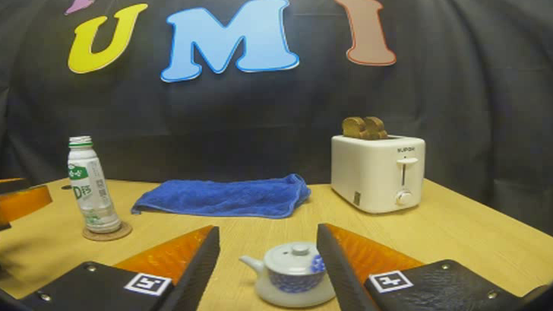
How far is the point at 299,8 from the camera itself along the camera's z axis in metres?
0.490

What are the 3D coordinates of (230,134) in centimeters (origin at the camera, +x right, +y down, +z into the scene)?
(-11.2, -5.7, 55.8)

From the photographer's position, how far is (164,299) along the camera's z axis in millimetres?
58

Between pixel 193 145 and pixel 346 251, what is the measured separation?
0.527m

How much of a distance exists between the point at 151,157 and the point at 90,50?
495mm

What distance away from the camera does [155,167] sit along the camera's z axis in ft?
1.906

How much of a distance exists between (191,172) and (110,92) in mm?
380

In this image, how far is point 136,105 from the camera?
533 millimetres

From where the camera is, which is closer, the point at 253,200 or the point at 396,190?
the point at 396,190

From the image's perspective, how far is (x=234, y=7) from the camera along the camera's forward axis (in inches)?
19.22

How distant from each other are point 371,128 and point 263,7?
1.469ft

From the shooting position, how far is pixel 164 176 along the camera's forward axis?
0.588 meters

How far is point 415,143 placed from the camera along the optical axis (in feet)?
1.157

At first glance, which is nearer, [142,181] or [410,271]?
[410,271]

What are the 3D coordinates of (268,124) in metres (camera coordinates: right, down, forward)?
(-0.018, -0.085, 0.552)

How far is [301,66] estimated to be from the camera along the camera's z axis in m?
0.522

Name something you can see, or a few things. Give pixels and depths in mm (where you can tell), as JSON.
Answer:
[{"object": "small white teapot", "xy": [292, 272], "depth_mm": 156}, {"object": "wooden table", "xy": [471, 242]}, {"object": "bottle", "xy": [92, 194], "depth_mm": 251}, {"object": "white toaster", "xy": [379, 170], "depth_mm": 358}, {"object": "folded blue towel", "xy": [225, 196], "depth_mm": 436}]

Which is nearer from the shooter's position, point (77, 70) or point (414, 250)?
point (414, 250)
